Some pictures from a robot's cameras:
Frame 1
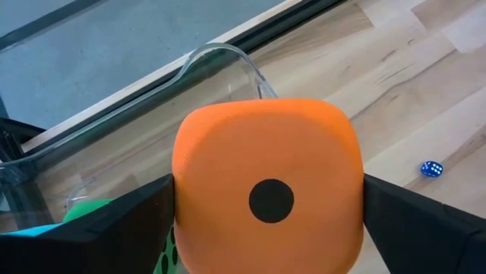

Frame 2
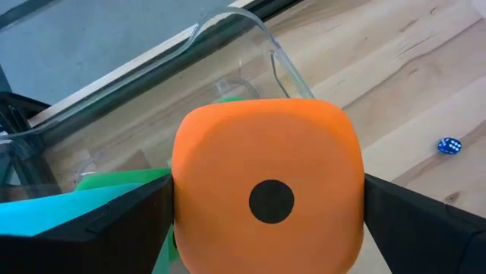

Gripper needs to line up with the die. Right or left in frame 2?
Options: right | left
right
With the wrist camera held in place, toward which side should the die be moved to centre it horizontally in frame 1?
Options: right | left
left
